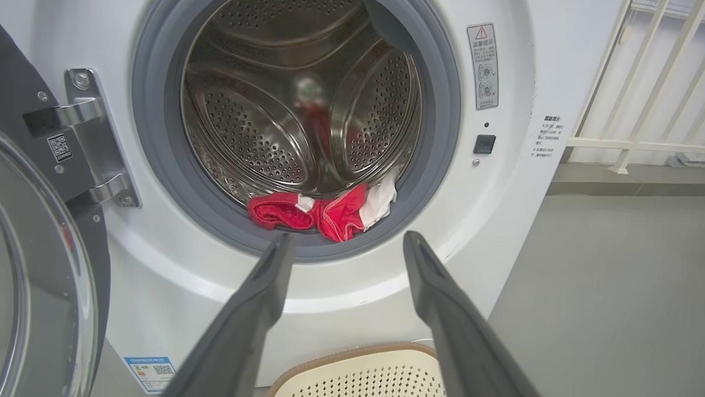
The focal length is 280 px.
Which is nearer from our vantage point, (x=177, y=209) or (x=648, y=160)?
(x=177, y=209)

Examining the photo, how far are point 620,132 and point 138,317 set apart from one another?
73.28 inches

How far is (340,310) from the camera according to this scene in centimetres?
38.9

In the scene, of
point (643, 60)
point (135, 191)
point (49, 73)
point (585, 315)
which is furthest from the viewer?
point (643, 60)

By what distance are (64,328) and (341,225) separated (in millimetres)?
274

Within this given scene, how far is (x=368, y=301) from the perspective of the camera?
0.39 m

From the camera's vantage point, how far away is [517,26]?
0.24 m

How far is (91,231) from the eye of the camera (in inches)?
9.38

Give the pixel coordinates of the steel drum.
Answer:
(302, 98)

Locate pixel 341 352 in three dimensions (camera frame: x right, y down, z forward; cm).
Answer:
(-1.6, 23.0, 41.4)

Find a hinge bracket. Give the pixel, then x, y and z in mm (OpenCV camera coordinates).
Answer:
[94,138], at (-231, -54, 236)

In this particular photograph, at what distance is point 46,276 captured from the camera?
191 mm

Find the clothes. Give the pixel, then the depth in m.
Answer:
(325,210), 0.373 m

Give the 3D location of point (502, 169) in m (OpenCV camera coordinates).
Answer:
(0.174, -0.034, 0.323)

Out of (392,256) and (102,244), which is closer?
(102,244)

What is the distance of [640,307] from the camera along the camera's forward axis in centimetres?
67.0

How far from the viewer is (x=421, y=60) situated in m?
0.26

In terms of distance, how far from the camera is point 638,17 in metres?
1.00

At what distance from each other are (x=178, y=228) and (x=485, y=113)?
361 mm

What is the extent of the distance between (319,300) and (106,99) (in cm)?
32.9
